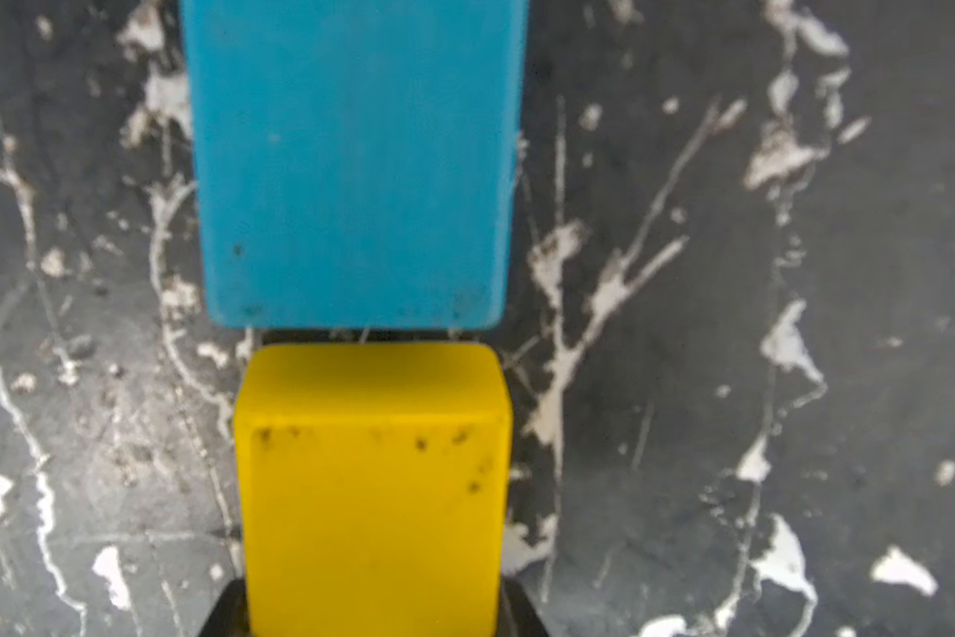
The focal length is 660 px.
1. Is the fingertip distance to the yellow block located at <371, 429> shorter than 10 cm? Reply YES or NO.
YES
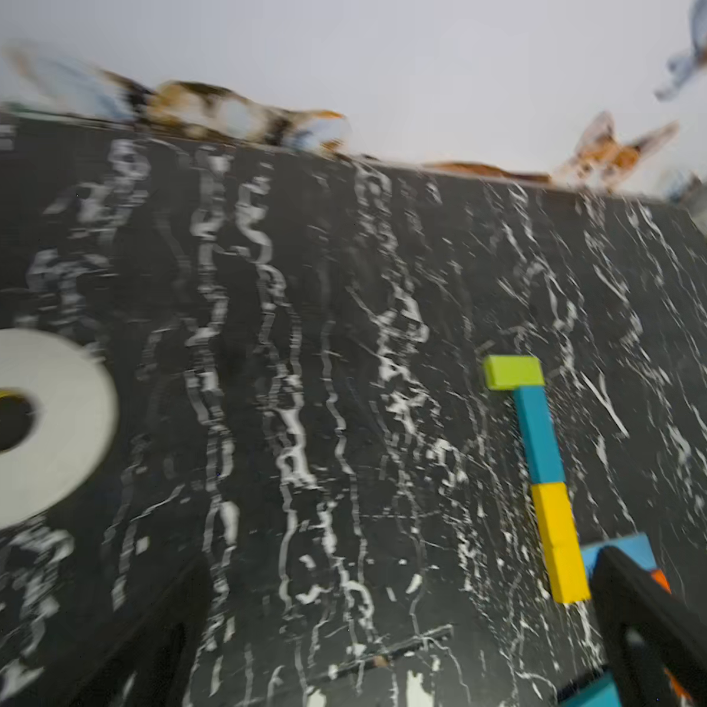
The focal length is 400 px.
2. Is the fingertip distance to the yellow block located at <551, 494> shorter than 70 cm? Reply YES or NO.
YES
